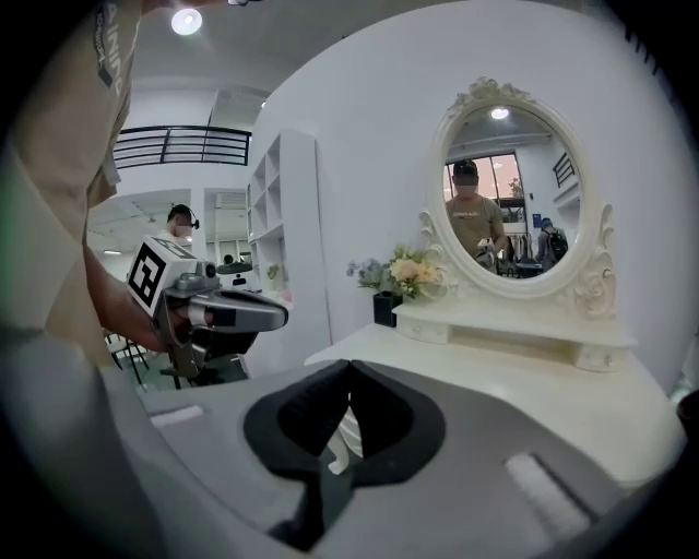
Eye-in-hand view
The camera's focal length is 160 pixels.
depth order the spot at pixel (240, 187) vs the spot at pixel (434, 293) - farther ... The spot at pixel (240, 187).
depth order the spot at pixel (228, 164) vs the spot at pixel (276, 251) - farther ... The spot at pixel (228, 164).
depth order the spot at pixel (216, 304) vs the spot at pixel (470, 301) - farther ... The spot at pixel (470, 301).
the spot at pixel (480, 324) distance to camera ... 0.370 m.
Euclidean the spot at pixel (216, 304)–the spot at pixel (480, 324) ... 0.541 m.
